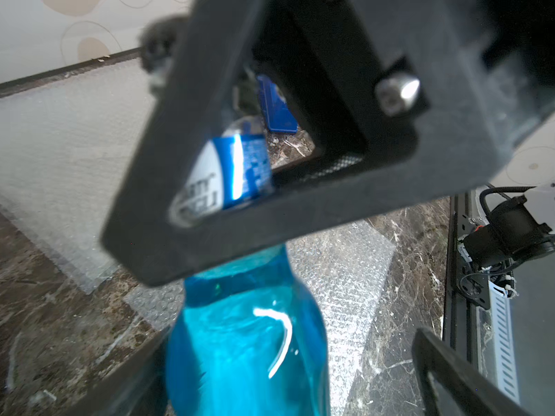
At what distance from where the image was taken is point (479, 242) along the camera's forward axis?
0.391m

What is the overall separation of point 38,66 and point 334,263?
55.4cm

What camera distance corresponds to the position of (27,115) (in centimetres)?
32.8

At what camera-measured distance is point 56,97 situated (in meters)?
0.355

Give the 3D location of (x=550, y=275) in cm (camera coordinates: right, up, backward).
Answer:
(62.1, -14.3, -47.9)

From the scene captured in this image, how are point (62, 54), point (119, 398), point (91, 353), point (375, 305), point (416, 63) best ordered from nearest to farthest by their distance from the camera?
point (416, 63) < point (119, 398) < point (91, 353) < point (375, 305) < point (62, 54)

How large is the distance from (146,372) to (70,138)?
365 millimetres

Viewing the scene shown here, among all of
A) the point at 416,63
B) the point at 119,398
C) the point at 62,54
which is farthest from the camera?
the point at 62,54

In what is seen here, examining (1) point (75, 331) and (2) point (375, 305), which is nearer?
(1) point (75, 331)

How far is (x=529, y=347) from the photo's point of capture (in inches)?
14.14

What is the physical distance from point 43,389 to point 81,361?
26mm

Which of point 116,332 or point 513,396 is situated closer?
point 116,332

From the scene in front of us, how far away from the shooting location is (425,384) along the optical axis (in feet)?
0.269

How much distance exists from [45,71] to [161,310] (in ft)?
1.413

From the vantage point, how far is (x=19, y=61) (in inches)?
15.19

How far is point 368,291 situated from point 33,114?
51.1 cm

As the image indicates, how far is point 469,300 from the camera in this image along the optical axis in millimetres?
374

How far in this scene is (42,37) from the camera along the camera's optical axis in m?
0.392

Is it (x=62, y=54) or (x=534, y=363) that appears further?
(x=62, y=54)

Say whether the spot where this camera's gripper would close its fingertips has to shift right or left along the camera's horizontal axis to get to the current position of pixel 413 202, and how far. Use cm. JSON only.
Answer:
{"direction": "right", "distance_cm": 1.9}

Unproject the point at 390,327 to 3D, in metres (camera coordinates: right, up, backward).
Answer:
(0.162, -0.159, -0.318)

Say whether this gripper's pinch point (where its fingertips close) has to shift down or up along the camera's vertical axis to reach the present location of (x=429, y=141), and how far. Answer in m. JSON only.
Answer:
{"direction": "up", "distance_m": 0.062}

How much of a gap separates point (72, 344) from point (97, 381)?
41 mm

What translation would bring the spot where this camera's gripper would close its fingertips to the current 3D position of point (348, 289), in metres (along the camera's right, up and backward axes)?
(0.096, -0.061, -0.236)

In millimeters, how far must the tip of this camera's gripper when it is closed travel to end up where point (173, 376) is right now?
45

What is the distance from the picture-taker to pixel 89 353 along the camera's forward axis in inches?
9.02

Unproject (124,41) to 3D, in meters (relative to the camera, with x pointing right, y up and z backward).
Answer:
(-0.302, 0.311, -0.488)
